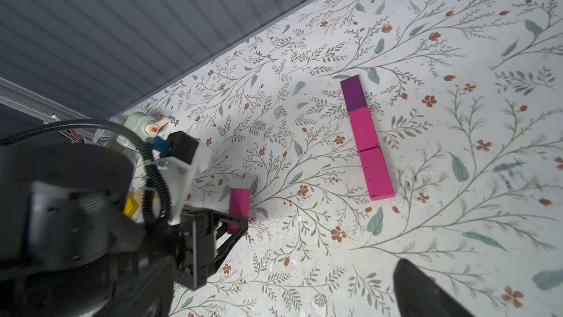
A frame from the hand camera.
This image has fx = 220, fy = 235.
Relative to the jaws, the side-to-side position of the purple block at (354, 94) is 10.5 cm to the right.
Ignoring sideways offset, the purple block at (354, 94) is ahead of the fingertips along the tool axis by 28.0 cm.
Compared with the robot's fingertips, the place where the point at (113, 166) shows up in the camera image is higher.
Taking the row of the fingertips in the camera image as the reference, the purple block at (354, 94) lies above it.
